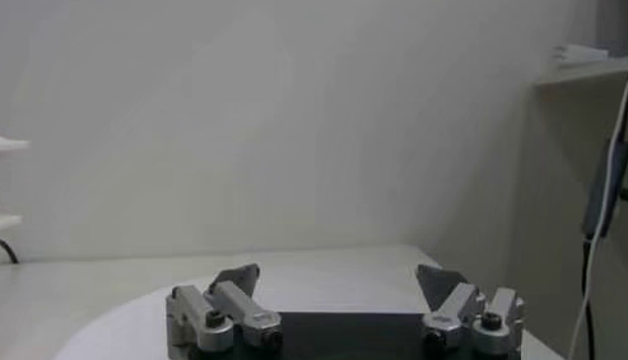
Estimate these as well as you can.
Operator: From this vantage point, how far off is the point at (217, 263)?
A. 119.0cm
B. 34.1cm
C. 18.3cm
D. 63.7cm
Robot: D
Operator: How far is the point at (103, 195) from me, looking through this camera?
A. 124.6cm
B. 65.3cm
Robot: B
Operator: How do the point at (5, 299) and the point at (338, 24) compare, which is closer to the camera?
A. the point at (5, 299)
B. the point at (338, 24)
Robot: A
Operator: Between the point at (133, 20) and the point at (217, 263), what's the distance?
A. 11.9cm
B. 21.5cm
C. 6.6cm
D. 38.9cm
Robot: D
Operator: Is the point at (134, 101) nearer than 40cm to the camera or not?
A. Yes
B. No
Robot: B
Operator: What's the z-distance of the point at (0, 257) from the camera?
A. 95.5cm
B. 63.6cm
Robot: B
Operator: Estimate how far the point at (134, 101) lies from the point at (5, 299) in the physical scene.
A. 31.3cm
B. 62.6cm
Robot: A
